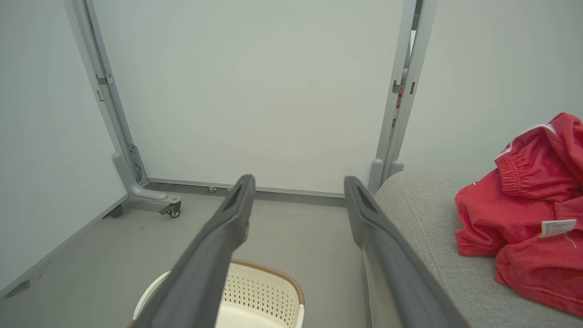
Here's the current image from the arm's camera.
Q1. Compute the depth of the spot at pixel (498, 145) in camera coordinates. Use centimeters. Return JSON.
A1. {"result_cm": 69.2}

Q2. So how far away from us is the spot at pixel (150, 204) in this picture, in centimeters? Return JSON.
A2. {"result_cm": 87.3}

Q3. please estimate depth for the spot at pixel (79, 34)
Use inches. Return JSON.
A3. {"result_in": 24.2}

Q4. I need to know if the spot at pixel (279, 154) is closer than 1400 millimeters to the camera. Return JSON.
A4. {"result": true}

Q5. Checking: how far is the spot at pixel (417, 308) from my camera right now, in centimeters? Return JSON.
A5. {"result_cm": 5.3}

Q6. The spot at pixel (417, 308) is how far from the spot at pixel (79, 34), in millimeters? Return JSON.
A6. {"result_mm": 948}

